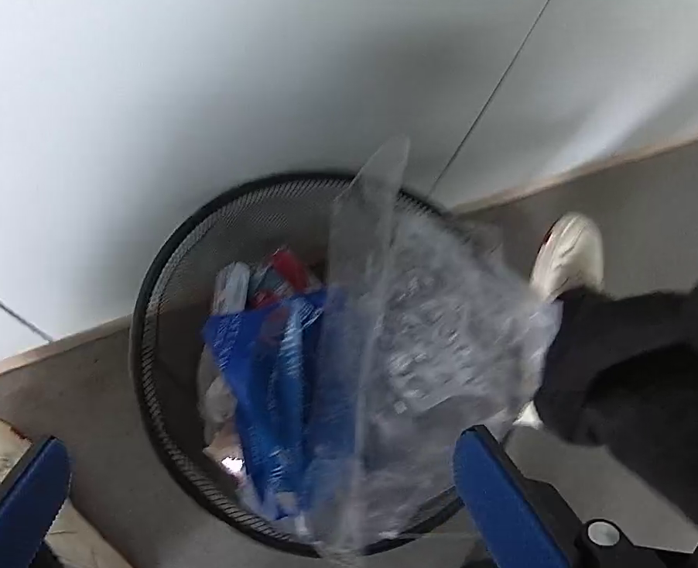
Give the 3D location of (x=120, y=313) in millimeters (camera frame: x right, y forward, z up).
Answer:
(-199, 384, -25)

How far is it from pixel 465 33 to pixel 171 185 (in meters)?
0.190

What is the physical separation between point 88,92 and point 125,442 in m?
0.386

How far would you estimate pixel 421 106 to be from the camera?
29.6cm

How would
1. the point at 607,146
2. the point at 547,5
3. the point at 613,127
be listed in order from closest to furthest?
the point at 547,5 → the point at 613,127 → the point at 607,146

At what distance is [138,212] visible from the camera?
0.263 metres

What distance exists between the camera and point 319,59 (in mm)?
213

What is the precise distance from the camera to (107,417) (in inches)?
17.14

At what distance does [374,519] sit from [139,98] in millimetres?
250

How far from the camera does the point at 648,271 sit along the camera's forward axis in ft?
2.271

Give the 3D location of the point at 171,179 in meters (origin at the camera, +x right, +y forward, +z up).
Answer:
(-0.097, 0.249, 0.059)

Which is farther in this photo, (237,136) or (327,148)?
(327,148)

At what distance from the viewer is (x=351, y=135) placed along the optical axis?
29.2cm

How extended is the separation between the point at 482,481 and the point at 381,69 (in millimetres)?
215

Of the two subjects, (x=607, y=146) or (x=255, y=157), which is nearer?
(x=255, y=157)

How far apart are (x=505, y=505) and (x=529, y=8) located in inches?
10.51

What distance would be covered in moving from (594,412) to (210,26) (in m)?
0.466

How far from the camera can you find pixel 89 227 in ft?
0.821

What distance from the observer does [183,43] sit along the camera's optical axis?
16.6cm

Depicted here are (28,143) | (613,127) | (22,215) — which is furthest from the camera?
(613,127)

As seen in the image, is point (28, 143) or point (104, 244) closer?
point (28, 143)

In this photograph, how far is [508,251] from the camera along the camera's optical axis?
0.617m

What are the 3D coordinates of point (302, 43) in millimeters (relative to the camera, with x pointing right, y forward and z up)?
(-17, 199, 110)
